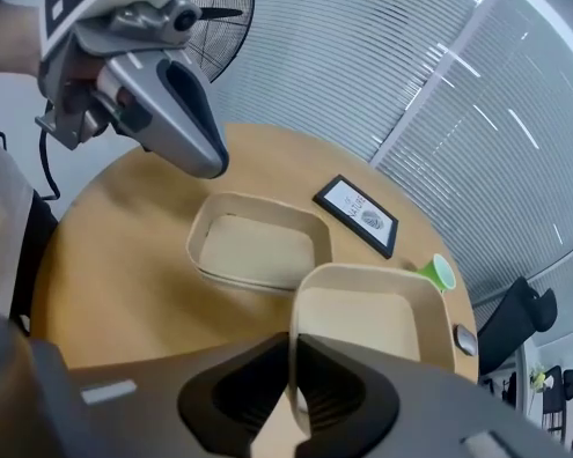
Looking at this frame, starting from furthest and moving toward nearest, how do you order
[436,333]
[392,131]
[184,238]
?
[392,131] > [184,238] > [436,333]

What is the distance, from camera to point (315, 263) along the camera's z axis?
0.24 metres

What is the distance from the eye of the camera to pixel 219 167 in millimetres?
119

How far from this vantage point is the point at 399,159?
62.5 cm

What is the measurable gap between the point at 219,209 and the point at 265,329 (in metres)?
0.17

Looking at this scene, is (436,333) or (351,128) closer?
(436,333)

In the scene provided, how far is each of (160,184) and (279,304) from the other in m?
0.28

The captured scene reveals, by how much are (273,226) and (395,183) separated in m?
0.68

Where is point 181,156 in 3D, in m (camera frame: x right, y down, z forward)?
(-0.068, -0.048, 0.102)

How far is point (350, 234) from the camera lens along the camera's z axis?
33.6 cm

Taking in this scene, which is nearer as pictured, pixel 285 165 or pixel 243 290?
pixel 243 290

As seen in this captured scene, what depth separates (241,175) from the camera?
339mm

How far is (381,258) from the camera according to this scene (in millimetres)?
324

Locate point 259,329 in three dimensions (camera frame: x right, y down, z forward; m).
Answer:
(-0.032, 0.115, 0.181)

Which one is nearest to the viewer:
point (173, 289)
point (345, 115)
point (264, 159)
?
point (173, 289)

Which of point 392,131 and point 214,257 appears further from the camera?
point 392,131

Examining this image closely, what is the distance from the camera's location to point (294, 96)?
68.9 centimetres

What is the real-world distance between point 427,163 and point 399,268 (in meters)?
0.54

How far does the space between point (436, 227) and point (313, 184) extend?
28.08 inches

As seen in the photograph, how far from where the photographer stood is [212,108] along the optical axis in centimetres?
12.5

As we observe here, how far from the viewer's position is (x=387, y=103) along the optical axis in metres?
0.54

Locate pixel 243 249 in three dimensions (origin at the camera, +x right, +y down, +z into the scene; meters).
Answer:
(-0.057, 0.026, 0.227)

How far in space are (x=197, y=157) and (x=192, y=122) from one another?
24mm
